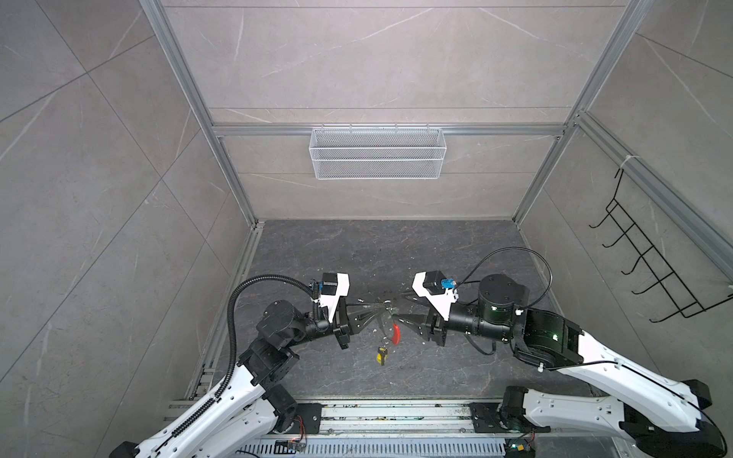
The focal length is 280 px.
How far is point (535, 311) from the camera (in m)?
0.460
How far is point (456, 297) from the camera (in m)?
0.470
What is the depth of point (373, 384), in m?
0.810
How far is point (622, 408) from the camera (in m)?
0.494
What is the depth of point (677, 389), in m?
0.408
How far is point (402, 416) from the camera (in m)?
0.765
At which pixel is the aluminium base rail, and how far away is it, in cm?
(339, 417), 76.4 cm
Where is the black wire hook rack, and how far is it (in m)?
(633, 234), 0.734 m
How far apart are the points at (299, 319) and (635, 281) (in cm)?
84.8
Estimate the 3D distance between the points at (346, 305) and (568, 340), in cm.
36.9
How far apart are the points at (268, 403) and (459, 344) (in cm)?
57.0
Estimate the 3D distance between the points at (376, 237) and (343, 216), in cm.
20.8
